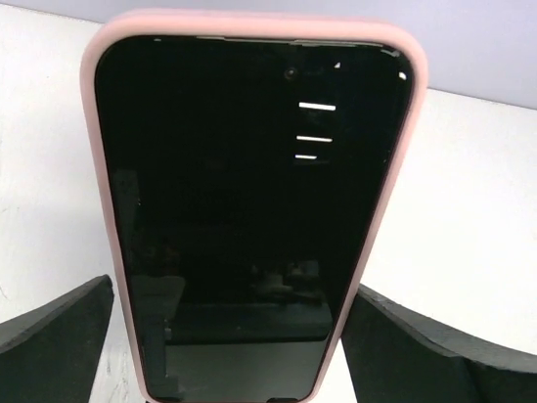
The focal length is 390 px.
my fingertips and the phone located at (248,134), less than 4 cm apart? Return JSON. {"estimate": false}
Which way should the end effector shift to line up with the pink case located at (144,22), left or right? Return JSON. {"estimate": "left"}
